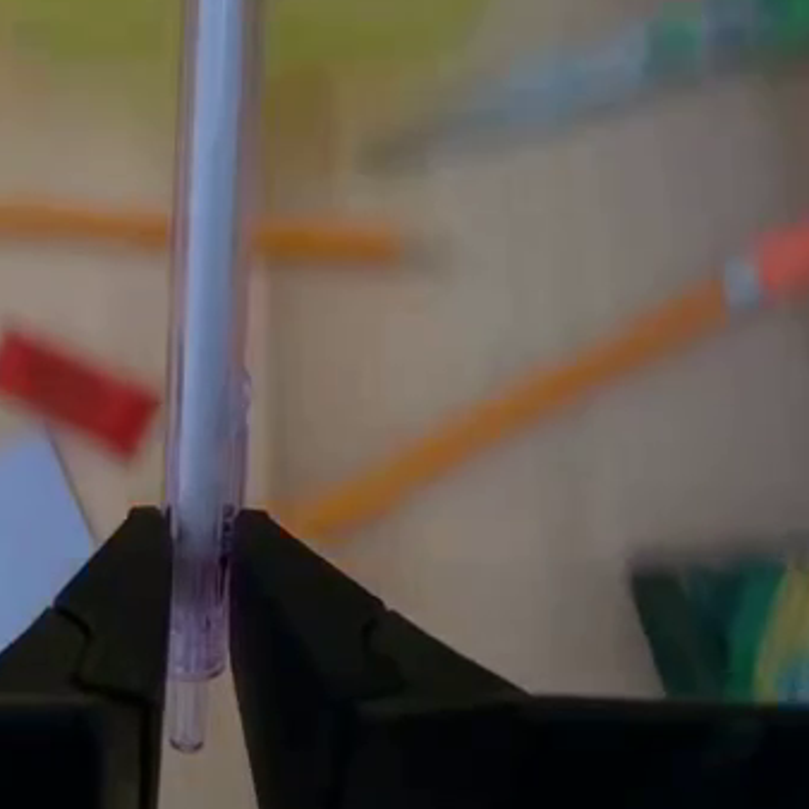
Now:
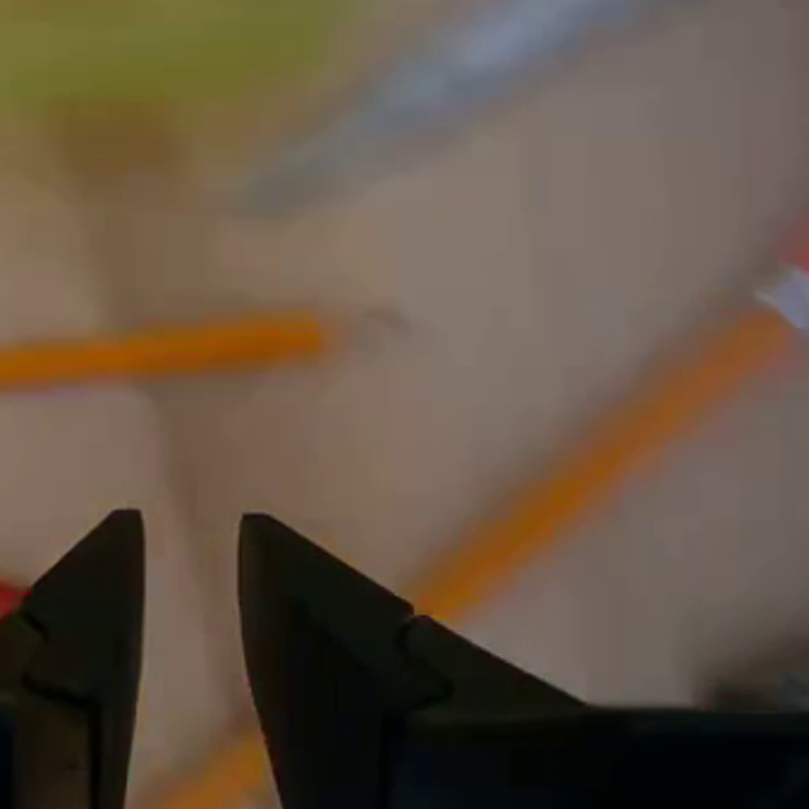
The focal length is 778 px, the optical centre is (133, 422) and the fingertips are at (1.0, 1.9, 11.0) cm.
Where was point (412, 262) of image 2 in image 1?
[475, 212]
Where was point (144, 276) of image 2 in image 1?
[291, 188]
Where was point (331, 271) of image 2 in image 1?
[417, 207]
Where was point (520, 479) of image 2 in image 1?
[520, 379]
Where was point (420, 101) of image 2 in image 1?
[522, 103]
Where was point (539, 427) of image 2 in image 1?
[540, 344]
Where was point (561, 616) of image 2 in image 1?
[534, 489]
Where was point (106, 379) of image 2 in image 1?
[244, 253]
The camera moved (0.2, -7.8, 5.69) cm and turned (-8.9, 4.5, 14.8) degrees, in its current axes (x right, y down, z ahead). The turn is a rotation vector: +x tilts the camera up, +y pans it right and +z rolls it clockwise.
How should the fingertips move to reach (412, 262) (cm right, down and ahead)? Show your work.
Same point in image 1: (475, 212)
Lens distortion: small
With the camera's turn undone = (475, 212) rotated by (8.9, -4.5, -14.8) degrees = (342, 7)
Parallax in y = 7 - 262 = -255 px
Pixels from centre = 7 - 422 = -415 px
Depth = (focal length * move down - pixels from centre * move ahead) / parallax = (778 * (-7.8) - (-415) * 5.69) / (-255) = (-6068.4 - (-2361.35)) / (-255) = -3707.05 / (-255) = 14.5 cm
Right of the camera = (x - centre x) * depth / focal length = (412 - 133) * 14.5 / 778 = 5.2 cm
Down from the camera = (y - centre y) * depth / focal length = (262 - 422) * 14.5 / 778 = -3.0 cm
From the fingertips = (right, down, depth) - fingertips = (5.2, -3.0, 14.5) - (1.0, 1.9, 11.0) = (4.2, -4.9, 3.5) cm
If I closed now, would that point be between the fingertips? no
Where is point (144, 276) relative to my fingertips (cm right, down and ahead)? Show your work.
Same point in image 1: (291, 188)
Lens distortion: small
With the camera's turn undone = (291, 188) rotated by (8.9, -4.5, -14.8) degrees = (153, 26)
Parallax in y = 26 - 276 = -250 px
Pixels from centre = 26 - 422 = -396 px
Depth = (focal length * move down - pixels from centre * move ahead) / parallax = (778 * (-7.8) - (-396) * 5.69) / (-250) = (-6068.4 - (-2253.24)) / (-250) = -3815.16 / (-250) = 15.3 cm
Right of the camera = (x - centre x) * depth / focal length = (144 - 133) * 15.3 / 778 = 0.2 cm
Down from the camera = (y - centre y) * depth / focal length = (276 - 422) * 15.3 / 778 = -2.9 cm
From the fingertips = (right, down, depth) - fingertips = (0.2, -2.9, 15.3) - (1.0, 1.9, 11.0) = (-0.8, -4.8, 4.3) cm
If I closed now, would that point be between the fingertips? no
